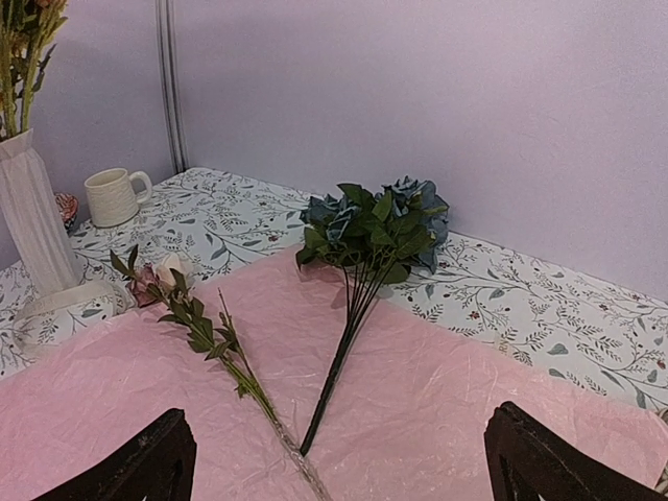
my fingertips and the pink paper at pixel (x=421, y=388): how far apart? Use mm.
About 255 mm.
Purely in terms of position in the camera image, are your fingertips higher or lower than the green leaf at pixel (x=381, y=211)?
Lower.
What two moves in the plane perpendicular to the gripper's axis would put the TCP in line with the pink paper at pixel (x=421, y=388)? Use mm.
Right 83 mm, down 172 mm.
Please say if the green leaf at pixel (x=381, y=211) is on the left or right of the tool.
Right.
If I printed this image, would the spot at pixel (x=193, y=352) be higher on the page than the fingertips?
Yes.
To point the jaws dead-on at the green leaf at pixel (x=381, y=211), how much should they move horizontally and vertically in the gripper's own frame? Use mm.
Right 61 mm, down 66 mm.
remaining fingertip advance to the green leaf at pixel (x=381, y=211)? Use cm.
About 37.8 cm.
